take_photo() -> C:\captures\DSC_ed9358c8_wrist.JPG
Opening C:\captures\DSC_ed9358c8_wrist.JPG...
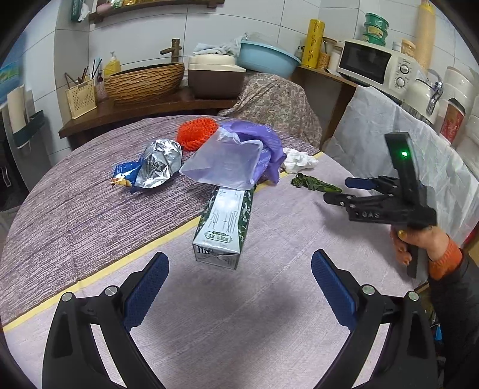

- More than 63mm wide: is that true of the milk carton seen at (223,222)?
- Nope
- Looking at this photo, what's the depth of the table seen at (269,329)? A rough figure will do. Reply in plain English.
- The table seen at (269,329) sits about 147mm away.
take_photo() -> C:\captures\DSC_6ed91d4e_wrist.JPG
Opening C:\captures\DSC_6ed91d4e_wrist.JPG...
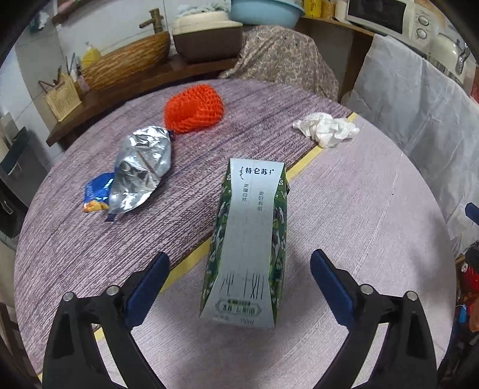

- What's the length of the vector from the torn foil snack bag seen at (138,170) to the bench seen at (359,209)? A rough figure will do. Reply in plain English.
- Just about 232mm.
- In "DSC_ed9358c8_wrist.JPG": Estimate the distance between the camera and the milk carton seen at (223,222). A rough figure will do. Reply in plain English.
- Its depth is about 174mm.
